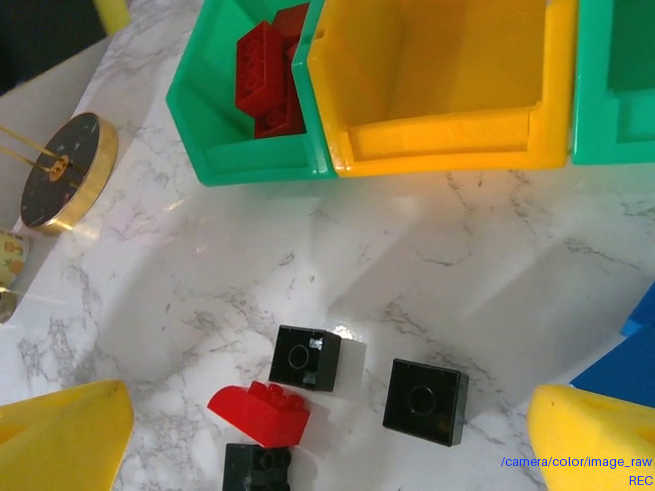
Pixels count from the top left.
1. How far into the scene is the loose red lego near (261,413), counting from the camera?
Around 209 mm.
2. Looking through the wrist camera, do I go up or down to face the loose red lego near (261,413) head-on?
Down.
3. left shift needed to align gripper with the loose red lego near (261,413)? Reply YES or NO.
YES.
